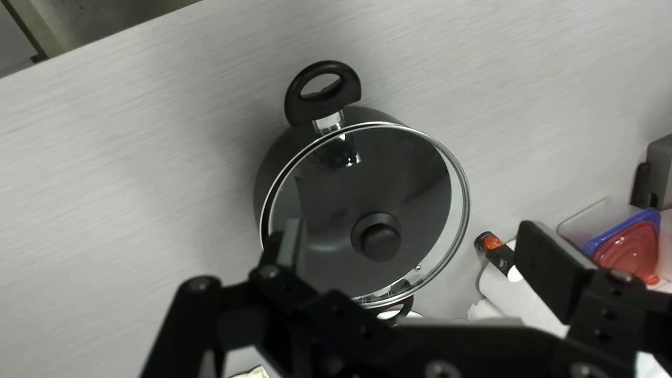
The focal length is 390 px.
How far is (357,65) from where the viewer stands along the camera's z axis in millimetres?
494

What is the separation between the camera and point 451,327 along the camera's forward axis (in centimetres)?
9.7

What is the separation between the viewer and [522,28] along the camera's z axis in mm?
534

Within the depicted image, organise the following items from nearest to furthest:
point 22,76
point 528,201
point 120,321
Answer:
1. point 22,76
2. point 120,321
3. point 528,201

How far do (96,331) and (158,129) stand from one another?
1.072 ft

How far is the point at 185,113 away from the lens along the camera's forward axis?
1.497ft

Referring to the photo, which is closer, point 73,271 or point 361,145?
point 361,145

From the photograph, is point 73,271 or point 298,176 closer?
point 298,176

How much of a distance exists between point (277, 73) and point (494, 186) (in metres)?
0.41

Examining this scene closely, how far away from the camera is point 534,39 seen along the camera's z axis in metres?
0.55

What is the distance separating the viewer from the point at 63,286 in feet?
1.69

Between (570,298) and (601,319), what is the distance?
1.62 inches

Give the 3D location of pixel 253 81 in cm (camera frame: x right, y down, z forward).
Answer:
(-9.9, -13.1, 46.3)

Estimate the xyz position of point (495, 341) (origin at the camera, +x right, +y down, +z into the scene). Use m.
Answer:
(0.038, 0.036, 0.091)

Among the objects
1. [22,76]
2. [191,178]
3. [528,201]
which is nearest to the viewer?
[22,76]

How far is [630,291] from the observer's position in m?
0.11

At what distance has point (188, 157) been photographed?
481mm

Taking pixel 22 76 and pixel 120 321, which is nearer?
pixel 22 76

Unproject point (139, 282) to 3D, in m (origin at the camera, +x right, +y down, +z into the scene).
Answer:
(-0.278, 0.130, 0.544)

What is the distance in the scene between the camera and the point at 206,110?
0.46 metres

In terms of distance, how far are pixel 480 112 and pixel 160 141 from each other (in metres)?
0.44

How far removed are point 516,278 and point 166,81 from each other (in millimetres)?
558

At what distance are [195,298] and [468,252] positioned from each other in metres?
0.67
